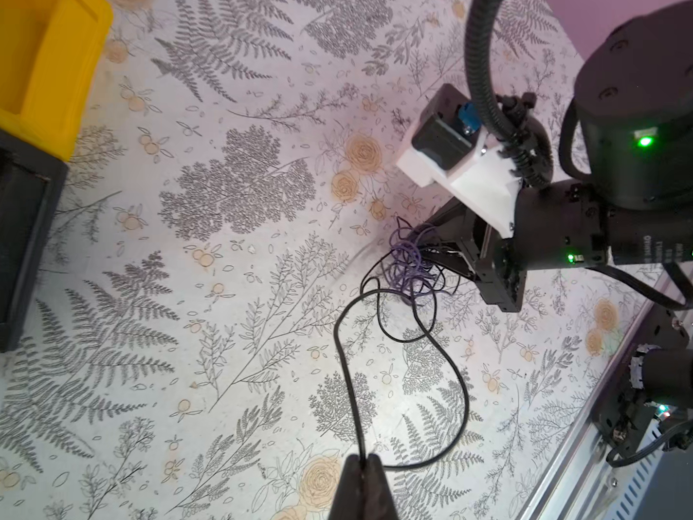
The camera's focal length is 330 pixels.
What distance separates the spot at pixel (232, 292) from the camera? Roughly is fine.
28 cm.
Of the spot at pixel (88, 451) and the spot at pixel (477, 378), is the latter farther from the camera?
Yep.
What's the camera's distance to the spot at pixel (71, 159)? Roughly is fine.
27 cm.
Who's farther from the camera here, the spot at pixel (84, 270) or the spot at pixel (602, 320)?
The spot at pixel (602, 320).
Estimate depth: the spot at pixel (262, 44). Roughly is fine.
33 cm.
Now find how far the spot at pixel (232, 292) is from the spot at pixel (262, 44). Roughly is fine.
22 cm.
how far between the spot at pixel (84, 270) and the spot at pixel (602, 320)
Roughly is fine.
54 cm.
